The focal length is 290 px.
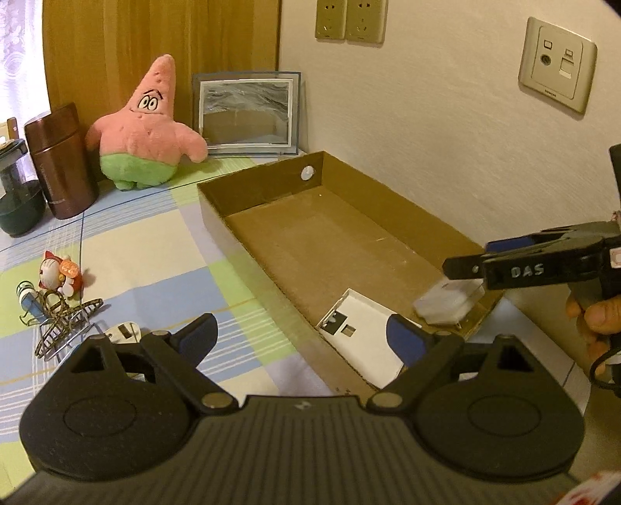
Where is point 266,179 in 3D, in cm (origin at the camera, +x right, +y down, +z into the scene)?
(-5.3, -9.7, 41.1)

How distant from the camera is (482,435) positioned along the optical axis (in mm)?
42

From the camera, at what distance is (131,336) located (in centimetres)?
22.8

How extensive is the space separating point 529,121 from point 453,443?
1.081 ft

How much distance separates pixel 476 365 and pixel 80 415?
0.115 metres

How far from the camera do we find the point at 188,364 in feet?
0.244

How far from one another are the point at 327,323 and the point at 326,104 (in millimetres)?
407

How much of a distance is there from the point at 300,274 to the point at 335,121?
0.315m

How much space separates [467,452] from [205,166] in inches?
22.52

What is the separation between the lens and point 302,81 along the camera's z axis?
1.734 feet

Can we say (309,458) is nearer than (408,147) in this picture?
Yes

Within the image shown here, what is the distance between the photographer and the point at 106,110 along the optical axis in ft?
1.372

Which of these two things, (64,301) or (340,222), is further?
(340,222)

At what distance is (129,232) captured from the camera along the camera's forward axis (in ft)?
1.230

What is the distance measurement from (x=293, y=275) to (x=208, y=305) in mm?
100

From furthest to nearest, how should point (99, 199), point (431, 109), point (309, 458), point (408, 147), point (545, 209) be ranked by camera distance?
point (99, 199) > point (408, 147) > point (431, 109) > point (545, 209) > point (309, 458)

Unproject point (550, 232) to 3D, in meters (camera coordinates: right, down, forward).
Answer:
(0.230, -0.013, 0.196)

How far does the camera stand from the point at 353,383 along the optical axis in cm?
18.1

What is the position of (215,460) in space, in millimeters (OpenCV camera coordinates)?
(-16, 39, 41)

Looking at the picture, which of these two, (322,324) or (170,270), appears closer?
(322,324)

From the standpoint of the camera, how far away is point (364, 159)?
1.541 ft

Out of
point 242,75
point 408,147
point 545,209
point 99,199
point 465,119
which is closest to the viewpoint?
point 545,209

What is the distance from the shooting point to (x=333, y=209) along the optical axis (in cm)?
43.1
